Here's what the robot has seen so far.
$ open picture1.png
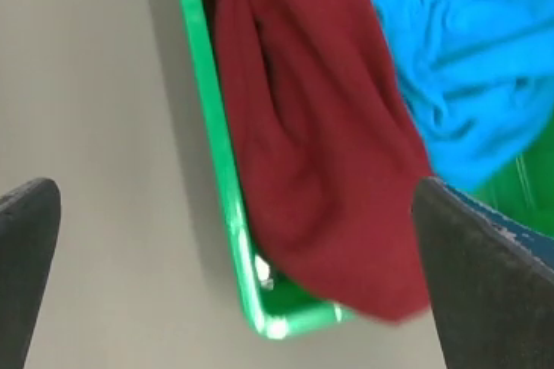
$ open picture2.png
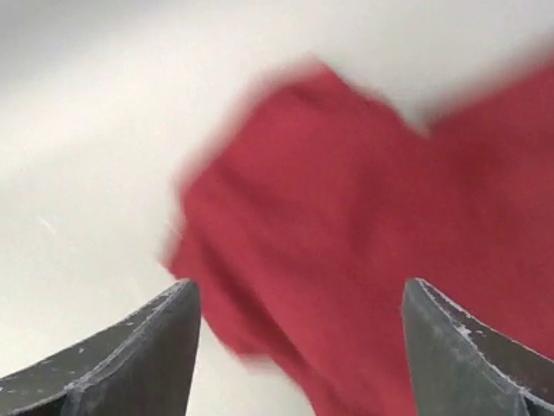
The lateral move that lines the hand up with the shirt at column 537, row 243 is fourteen centimetres right.
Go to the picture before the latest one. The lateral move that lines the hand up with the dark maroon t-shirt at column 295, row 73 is three centimetres right.
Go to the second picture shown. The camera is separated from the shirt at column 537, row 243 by thirty-two centimetres.
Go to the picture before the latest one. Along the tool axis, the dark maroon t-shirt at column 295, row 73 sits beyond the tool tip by thirteen centimetres.
